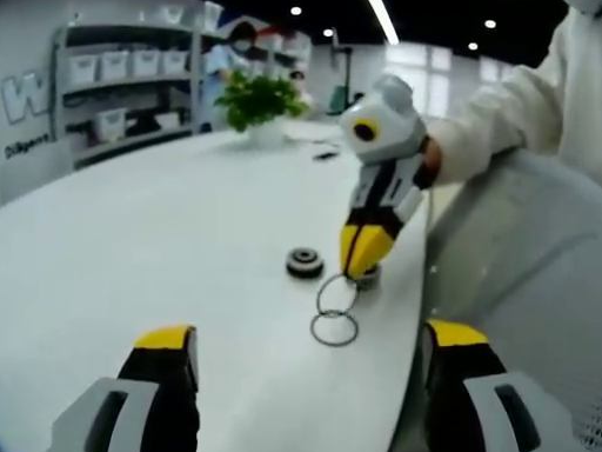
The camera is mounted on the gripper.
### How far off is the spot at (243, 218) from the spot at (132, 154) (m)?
0.86 m

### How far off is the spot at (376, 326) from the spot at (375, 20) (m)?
5.51 m

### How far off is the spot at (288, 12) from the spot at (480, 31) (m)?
3.58 m

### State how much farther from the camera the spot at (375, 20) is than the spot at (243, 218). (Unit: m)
3.16 m

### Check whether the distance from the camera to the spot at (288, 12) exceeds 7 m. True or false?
False

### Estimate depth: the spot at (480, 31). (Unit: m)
2.56 m

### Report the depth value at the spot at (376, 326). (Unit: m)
0.22 m

